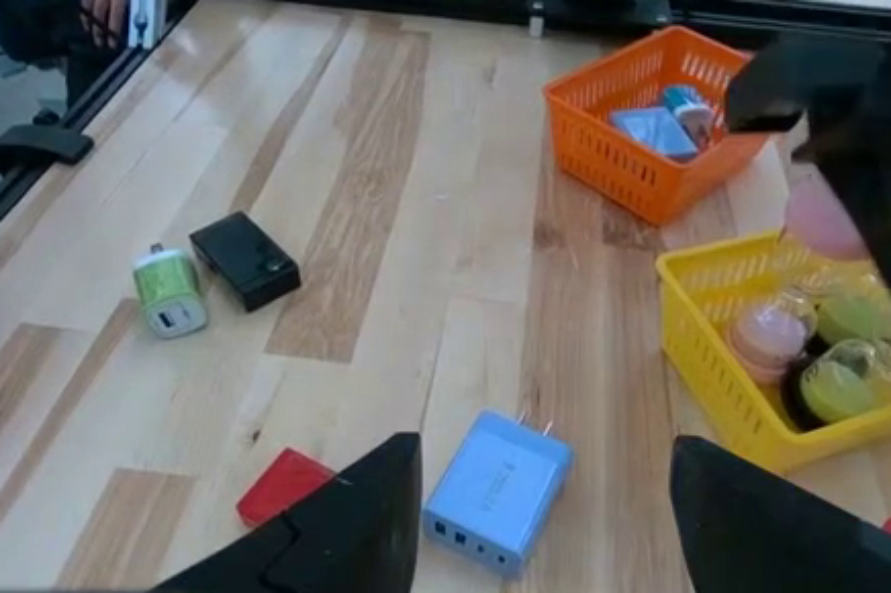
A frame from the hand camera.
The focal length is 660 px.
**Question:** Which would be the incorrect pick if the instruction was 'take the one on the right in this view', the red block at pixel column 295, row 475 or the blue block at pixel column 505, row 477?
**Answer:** The red block

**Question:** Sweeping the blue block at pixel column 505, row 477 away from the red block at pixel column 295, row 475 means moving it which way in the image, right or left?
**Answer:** Right

